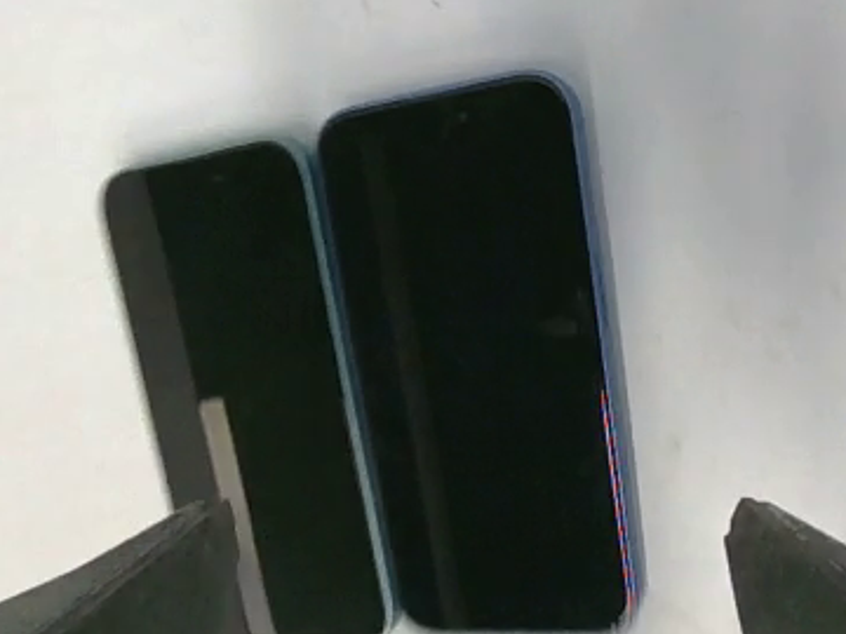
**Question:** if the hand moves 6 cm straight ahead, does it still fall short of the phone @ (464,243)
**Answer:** yep

